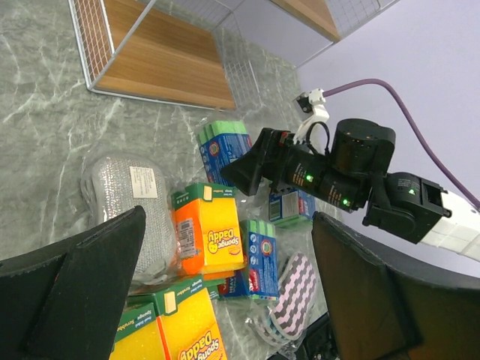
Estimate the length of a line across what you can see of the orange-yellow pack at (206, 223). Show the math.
True span: about 12.3 cm
Opposite edges: (201, 183), (214, 273)
Span in the image = sqrt((214 - 201)^2 + (273 - 183)^2) = 91 px
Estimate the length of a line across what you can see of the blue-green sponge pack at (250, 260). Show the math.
True span: about 11.0 cm
Opposite edges: (248, 295), (254, 220)
Span in the image = sqrt((254 - 248)^2 + (295 - 220)^2) = 75 px
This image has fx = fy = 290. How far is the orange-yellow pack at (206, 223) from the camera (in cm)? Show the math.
Distance = focal length * true span / span in the image = 290 * 12.3 / 91 = 39.2 cm
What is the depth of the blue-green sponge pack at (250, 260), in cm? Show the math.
Distance = focal length * true span / span in the image = 290 * 11.0 / 75 = 42.5 cm
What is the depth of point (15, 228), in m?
0.300
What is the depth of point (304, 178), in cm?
41.4
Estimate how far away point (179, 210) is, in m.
0.421
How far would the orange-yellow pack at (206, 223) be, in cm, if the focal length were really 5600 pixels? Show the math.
Distance = focal length * true span / span in the image = 5600 * 12.3 / 91 = 756.9 cm
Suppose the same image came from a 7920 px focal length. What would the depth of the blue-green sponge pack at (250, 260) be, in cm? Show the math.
Distance = focal length * true span / span in the image = 7920 * 11.0 / 75 = 1161.6 cm
